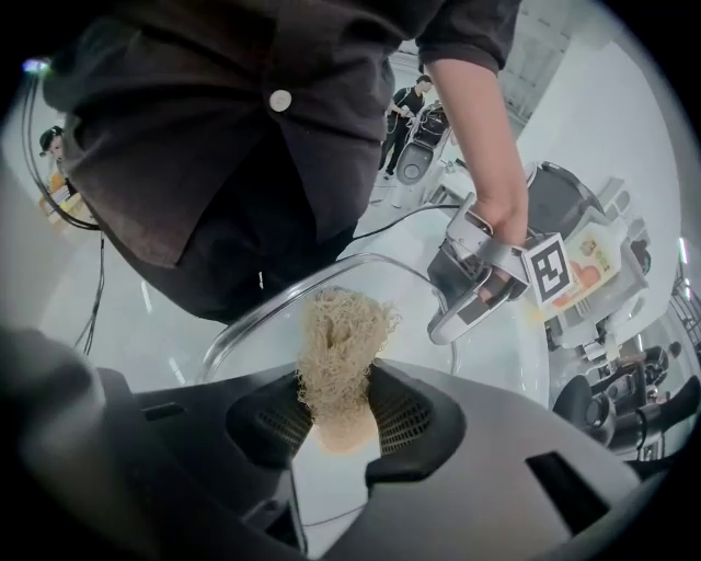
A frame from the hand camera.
[request] Of the two, point (486, 237) and point (458, 285), which is closest to the camera?
A) point (458, 285)
B) point (486, 237)
[reply] B
[request] From this vantage point, how far off is point (388, 367)?
A) 3.2 in
B) 4.6 in
[reply] A
[request] So how far is point (388, 367) from point (486, 237)?
A) 4.5 in
B) 10.1 in
C) 6.7 in
D) 15.2 in
[reply] C
[request] how far is it point (446, 272) to point (475, 175)
A) 10.8 in
B) 5.0 in
[reply] B
[request] Quick one: depth of point (475, 175)?
A) 1.3 in
B) 2.1 in
C) 5.7 in
D) 3.5 in
[reply] C
[request] Which of these two is further from the camera: point (468, 207), point (446, 272)?
A) point (468, 207)
B) point (446, 272)
[reply] B
[request] What distance separates point (382, 384) from the camera?
A) 30.1 in
B) 6.8 in
C) 3.2 in
D) 14.3 in
[reply] C
